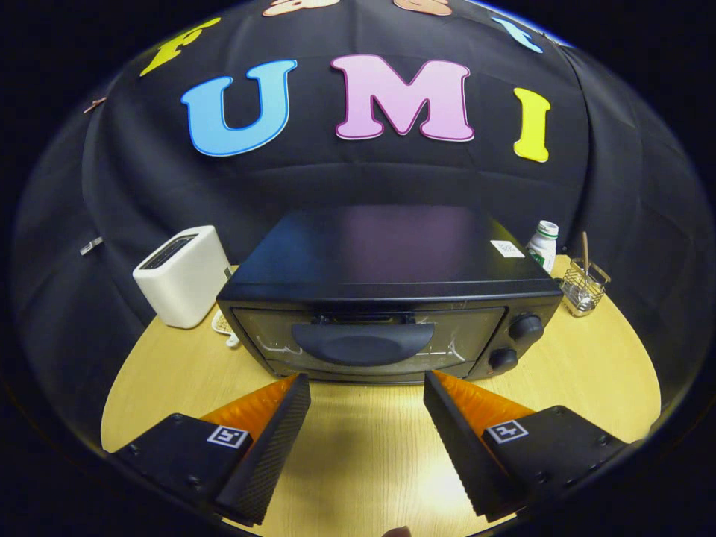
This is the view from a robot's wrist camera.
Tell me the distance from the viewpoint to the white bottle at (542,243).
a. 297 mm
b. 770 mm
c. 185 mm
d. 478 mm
a

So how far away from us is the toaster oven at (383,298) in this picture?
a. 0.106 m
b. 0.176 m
b

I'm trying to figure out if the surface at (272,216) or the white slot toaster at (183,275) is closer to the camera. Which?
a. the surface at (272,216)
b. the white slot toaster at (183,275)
b

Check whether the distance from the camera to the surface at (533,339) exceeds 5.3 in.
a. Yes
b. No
a

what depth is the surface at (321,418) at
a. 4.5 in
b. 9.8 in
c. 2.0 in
b

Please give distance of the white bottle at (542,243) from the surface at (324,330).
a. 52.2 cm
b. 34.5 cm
b

